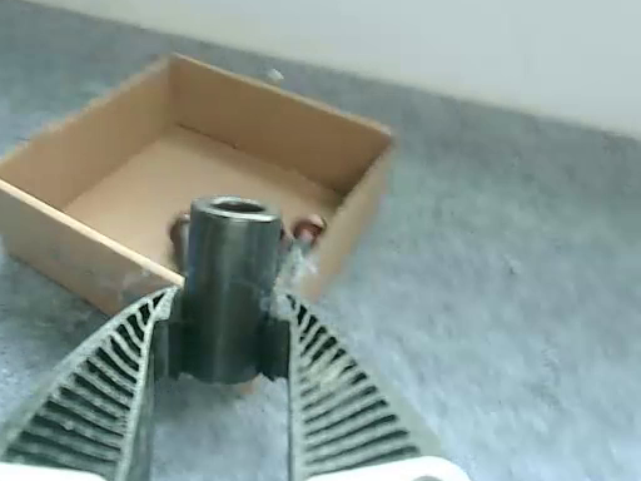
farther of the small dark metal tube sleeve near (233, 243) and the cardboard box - the cardboard box
